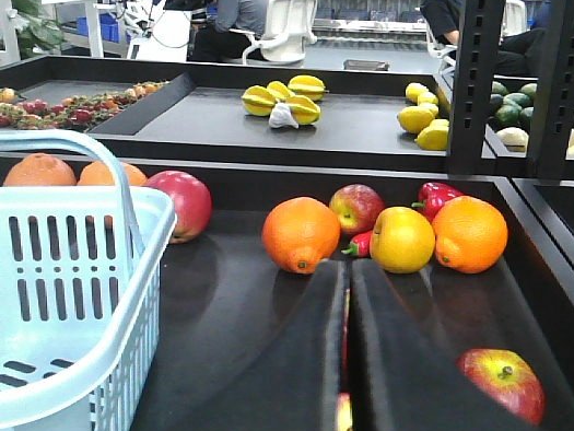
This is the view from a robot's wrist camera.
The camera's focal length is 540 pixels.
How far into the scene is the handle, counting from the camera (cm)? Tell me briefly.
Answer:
35.4 cm.
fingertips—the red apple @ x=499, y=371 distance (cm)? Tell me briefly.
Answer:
34.9 cm.
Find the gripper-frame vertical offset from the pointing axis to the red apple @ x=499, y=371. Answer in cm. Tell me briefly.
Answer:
It's 23.0 cm down in the gripper's frame.
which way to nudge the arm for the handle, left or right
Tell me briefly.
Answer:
Left, judging by the image.
